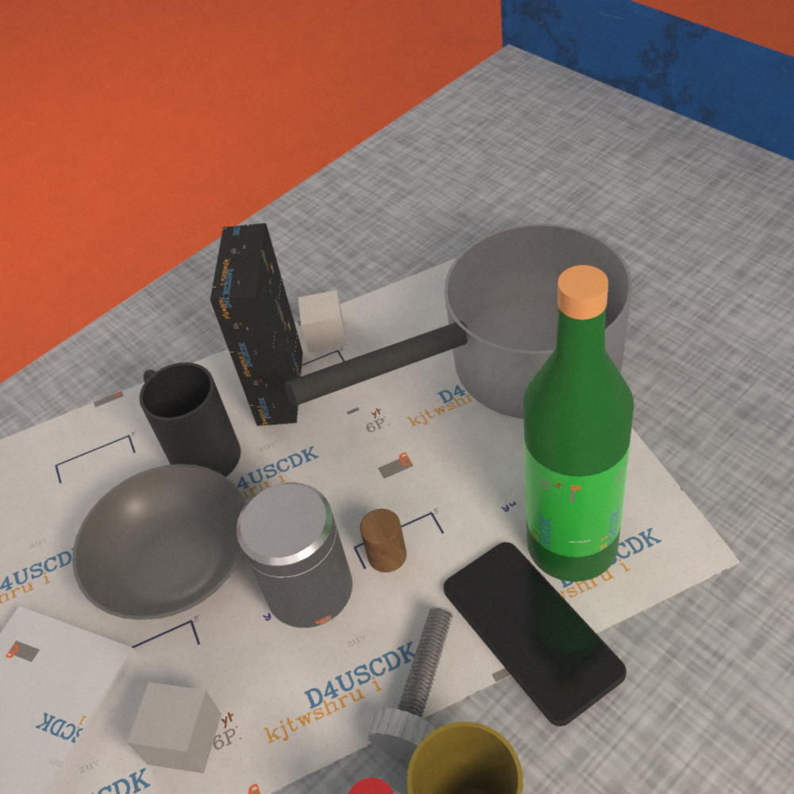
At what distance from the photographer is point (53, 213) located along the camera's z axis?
223.4cm

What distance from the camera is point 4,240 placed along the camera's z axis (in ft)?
7.19

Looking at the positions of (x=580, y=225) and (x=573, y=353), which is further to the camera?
(x=580, y=225)

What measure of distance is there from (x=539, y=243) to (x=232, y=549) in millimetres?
416

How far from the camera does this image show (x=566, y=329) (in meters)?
0.60

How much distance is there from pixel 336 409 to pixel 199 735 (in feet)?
1.11

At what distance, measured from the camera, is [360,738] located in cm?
72.7

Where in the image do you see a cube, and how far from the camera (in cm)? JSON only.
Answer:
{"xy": [321, 321], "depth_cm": 96.1}

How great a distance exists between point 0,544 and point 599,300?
23.75 inches

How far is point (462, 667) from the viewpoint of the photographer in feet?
2.47

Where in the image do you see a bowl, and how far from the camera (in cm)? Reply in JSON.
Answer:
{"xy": [159, 542], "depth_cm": 85.7}

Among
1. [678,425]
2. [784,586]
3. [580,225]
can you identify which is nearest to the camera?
[784,586]

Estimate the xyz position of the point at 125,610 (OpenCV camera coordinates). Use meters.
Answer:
(-0.224, 0.176, 0.796)

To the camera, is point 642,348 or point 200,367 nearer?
point 200,367

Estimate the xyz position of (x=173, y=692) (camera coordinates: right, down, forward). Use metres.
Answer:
(-0.167, 0.221, 0.719)

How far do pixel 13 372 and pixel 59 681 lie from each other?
127.0 cm

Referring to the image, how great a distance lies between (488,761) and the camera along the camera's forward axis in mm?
653

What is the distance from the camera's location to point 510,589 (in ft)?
2.57

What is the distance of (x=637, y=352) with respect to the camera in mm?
941
